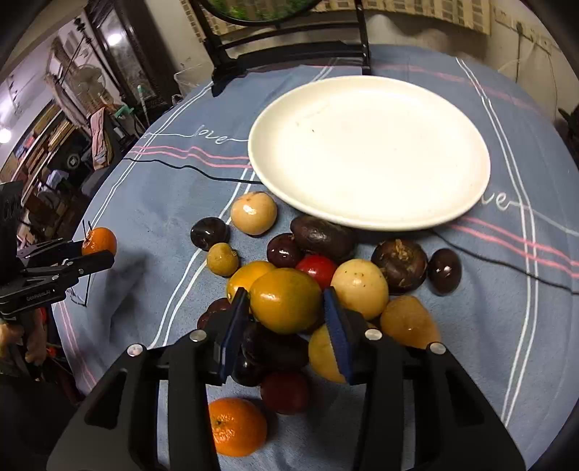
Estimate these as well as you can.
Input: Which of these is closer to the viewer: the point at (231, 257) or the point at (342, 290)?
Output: The point at (342, 290)
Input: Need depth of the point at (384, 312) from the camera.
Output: About 117 mm
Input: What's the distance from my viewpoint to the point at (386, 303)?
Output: About 120 mm
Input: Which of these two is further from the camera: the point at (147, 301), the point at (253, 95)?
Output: The point at (253, 95)
